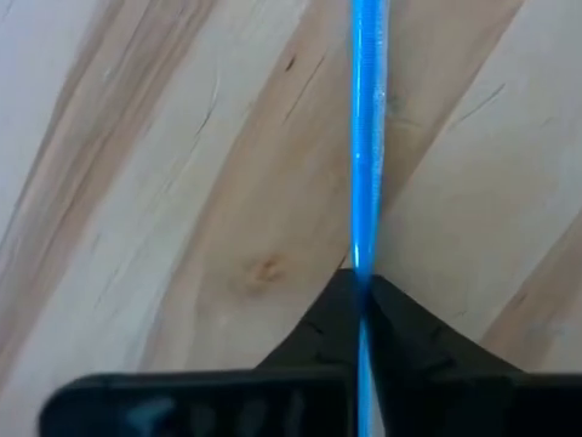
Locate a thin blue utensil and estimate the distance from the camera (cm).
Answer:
(365,146), 7.2 cm

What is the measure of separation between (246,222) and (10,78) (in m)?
0.05

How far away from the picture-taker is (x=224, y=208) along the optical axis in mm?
82

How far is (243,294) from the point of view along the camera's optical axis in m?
0.09

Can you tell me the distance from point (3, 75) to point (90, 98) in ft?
0.06

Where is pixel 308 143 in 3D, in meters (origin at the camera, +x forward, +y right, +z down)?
(0.074, 0.003, -0.014)

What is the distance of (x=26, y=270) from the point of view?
0.10 metres

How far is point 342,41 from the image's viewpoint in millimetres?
67

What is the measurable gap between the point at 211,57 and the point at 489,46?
49 mm

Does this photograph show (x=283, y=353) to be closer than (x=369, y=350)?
Yes

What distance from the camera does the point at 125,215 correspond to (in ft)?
0.29

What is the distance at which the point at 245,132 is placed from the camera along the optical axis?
76 millimetres

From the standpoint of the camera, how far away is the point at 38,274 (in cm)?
9.7

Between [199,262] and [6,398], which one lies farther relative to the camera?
[6,398]

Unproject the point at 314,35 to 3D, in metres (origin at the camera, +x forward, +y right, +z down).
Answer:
(0.068, 0.004, -0.032)

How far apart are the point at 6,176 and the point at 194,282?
46 mm

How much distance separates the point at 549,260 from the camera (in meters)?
0.07
